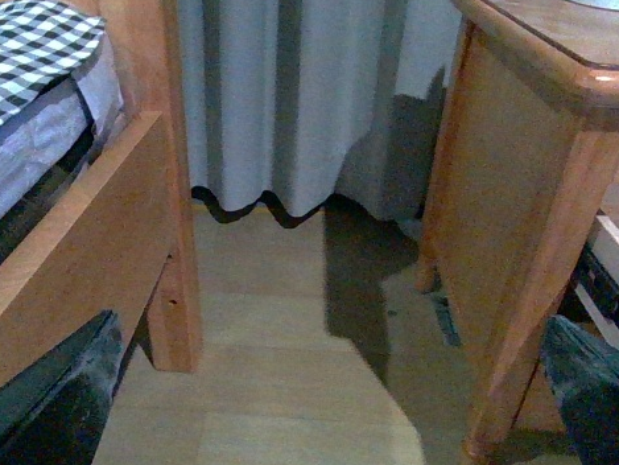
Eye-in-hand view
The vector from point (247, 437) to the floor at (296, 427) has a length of 63 mm.
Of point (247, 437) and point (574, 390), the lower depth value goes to point (574, 390).
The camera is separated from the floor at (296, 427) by 669 mm.
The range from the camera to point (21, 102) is 314 mm.
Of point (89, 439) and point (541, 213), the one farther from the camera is point (541, 213).
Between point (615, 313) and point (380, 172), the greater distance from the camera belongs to point (380, 172).
